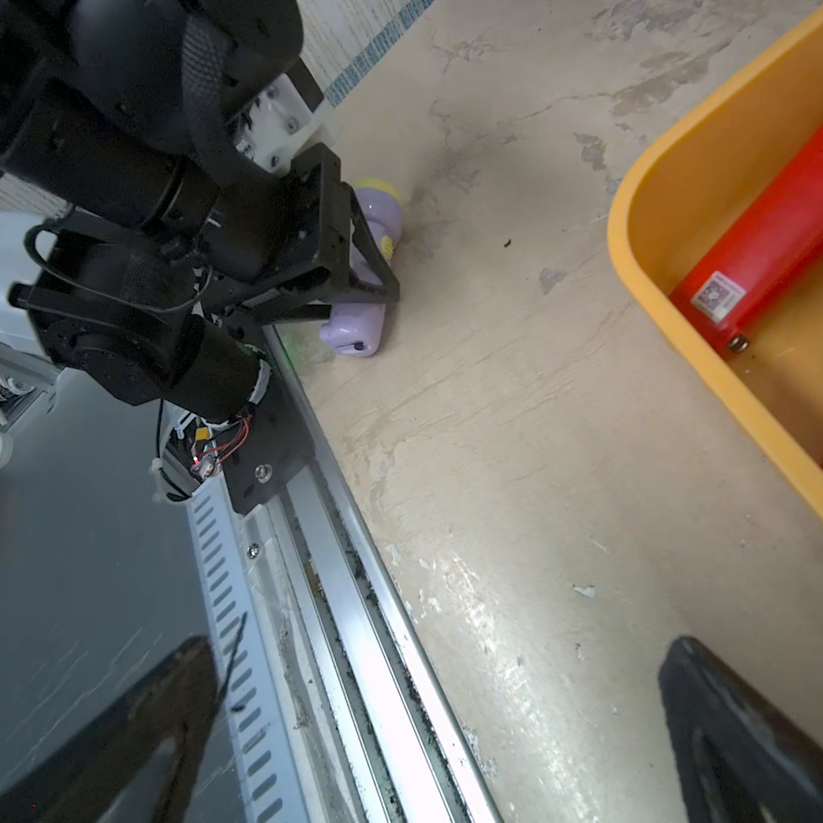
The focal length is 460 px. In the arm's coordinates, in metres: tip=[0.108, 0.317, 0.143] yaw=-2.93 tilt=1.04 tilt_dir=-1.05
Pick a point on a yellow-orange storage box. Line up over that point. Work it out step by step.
Yellow-orange storage box: at (681, 214)
Going straight down, the gripper lands at: (588, 677)
Error right in the picture ≈ 0.079 m
Error up in the picture ≈ 0.175 m
Picture right, in the arm's axes = (cos(yaw), sin(yaw)) = (cos(-2.93), sin(-2.93)) = (-0.978, -0.210)
Picture up, in the arm's axes = (-sin(yaw), cos(yaw)) = (0.210, -0.978)
Move = error right * picture right + error up * picture up = 0.079 * (-0.978, -0.210) + 0.175 * (0.210, -0.978) = (-0.041, -0.188) m
Goal = tip + move = (0.108, 0.317) + (-0.041, -0.188) = (0.067, 0.129) m
Length of the move = sqrt((-0.041)^2 + (-0.188)^2) = 0.192 m
Lined up already (within 0.02 m)? 0.192 >= 0.02, so no
